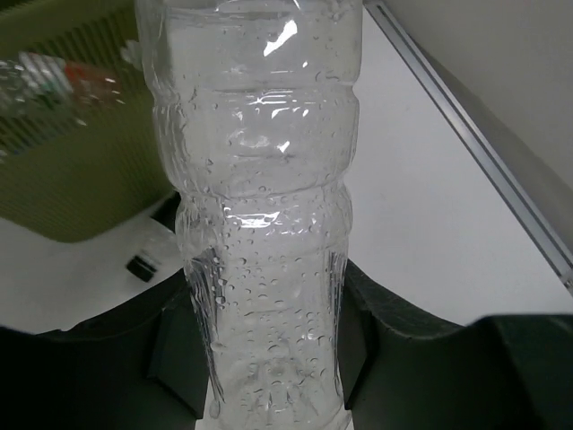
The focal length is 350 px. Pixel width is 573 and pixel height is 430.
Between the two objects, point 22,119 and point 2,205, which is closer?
point 22,119

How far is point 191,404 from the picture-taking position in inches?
3.74

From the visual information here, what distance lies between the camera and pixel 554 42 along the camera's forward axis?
47.1 cm

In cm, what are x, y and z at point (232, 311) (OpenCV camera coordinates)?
(-1.6, 2.8, 10.2)

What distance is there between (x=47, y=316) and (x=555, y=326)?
0.473 m

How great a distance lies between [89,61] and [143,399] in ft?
0.744

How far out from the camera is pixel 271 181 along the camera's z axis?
102 mm

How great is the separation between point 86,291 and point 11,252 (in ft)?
0.329

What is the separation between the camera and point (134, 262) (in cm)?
39.0

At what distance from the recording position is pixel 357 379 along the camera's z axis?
8.5 cm

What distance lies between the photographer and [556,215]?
542 mm

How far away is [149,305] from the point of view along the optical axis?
0.088 meters

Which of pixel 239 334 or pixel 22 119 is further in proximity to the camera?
pixel 22 119

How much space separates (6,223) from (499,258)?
647 mm

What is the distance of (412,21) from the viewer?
25.65 inches

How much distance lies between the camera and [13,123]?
226 mm

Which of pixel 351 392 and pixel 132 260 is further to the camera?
pixel 132 260

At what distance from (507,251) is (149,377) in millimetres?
556

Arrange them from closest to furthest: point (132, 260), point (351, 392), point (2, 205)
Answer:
point (351, 392) < point (2, 205) < point (132, 260)

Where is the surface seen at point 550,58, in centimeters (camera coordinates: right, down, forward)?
(36.6, -21.6, 48.2)

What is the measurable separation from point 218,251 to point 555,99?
590 mm

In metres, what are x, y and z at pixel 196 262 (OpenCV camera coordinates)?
(-0.026, 0.014, 0.101)

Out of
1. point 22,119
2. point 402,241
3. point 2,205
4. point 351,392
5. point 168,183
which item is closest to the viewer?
point 351,392
